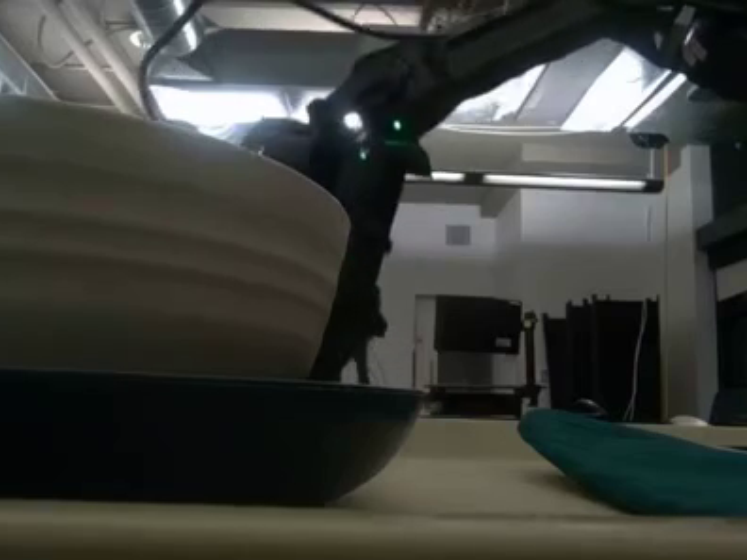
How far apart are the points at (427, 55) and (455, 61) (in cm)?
2.2
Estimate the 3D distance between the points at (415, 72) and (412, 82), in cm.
0.8
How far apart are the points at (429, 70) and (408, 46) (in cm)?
2.6
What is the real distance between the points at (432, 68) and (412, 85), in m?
0.02
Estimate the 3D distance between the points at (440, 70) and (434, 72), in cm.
0.5
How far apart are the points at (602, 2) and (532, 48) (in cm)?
5.6
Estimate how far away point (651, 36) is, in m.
0.48
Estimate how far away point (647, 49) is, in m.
0.48
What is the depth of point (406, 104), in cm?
46.4
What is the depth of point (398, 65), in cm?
46.8
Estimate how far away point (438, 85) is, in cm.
46.1
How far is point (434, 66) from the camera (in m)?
0.47
